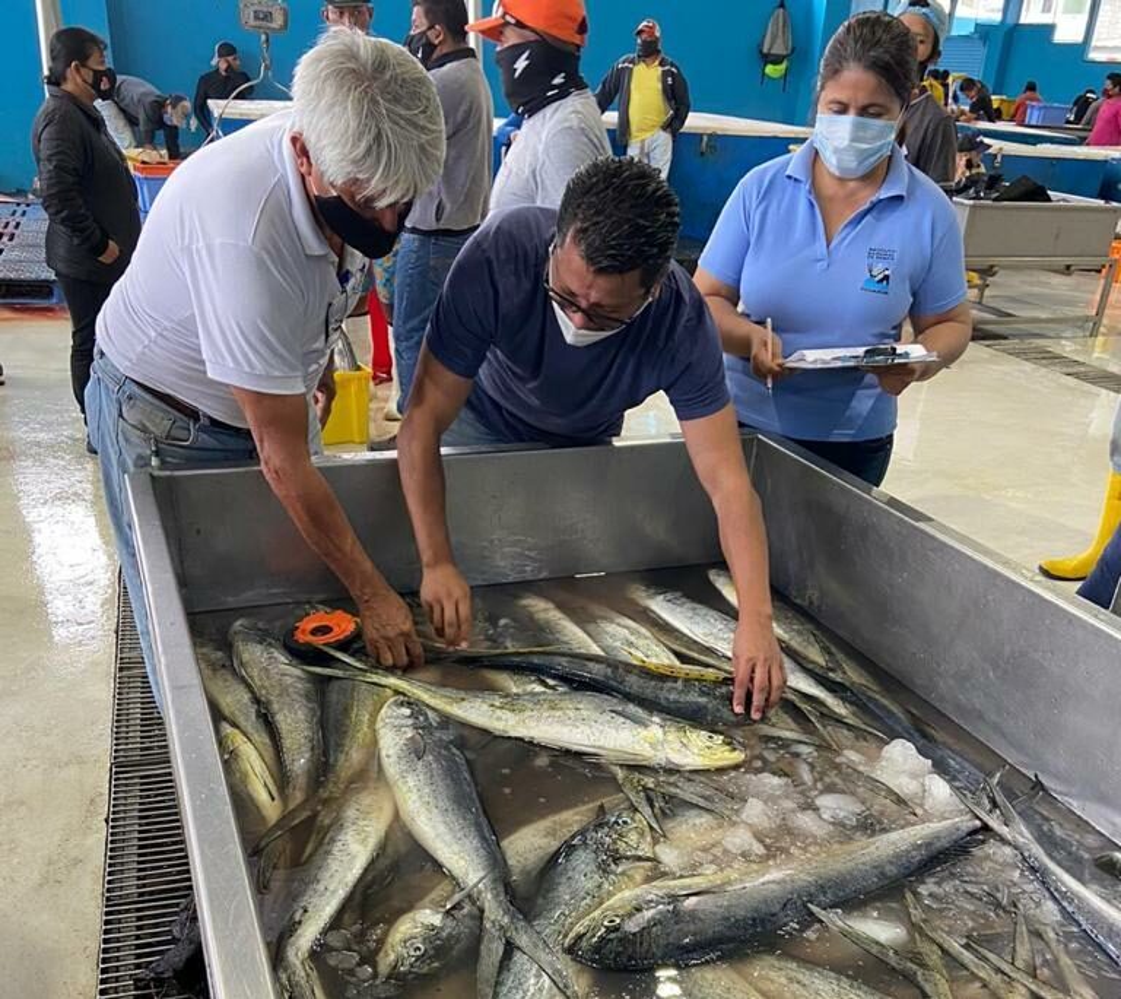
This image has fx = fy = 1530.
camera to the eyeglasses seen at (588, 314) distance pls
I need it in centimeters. Maybe 222.6 cm.
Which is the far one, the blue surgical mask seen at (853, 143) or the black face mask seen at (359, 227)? Farther: the blue surgical mask
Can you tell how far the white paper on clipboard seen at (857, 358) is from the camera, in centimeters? 252.3 cm.
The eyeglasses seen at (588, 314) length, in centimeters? Around 13.9 cm long.
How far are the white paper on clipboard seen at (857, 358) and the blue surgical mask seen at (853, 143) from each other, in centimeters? roughly 37.6 cm
